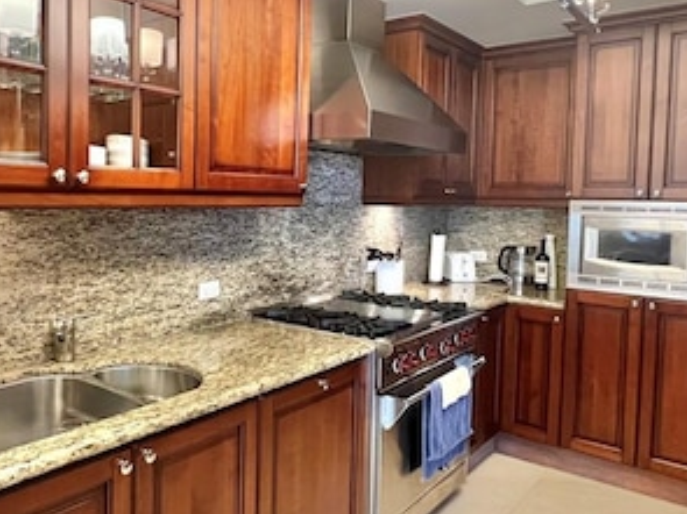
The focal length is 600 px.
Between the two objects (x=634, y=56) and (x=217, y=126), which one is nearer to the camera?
(x=217, y=126)

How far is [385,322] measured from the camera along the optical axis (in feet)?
8.95

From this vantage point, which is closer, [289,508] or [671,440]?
[289,508]

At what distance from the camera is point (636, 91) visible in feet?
10.5

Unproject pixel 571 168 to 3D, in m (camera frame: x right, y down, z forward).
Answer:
(1.20, -0.50, 3.39)

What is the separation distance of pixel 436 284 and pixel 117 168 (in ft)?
8.58

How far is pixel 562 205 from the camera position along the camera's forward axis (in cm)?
354

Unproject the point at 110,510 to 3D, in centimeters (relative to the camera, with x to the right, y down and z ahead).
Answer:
(-56, 60, 139)

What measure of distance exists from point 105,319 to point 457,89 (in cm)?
243

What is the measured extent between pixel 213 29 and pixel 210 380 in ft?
3.72

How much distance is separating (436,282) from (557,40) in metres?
1.60

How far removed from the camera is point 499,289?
371 centimetres

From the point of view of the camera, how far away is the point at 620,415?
3.35m

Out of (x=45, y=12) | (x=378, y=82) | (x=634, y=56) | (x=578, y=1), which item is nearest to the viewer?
(x=45, y=12)

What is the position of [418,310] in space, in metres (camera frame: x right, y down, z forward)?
(0.33, 0.24, 2.92)

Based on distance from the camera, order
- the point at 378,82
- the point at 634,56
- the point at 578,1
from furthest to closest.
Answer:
the point at 634,56, the point at 378,82, the point at 578,1

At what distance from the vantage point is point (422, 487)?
2.77 meters

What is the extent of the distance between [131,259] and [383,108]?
118 cm

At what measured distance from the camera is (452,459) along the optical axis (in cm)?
299

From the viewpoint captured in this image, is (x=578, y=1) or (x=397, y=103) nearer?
(x=578, y=1)

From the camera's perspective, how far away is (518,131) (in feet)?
12.2

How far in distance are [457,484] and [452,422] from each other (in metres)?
0.50

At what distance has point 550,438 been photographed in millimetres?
3518
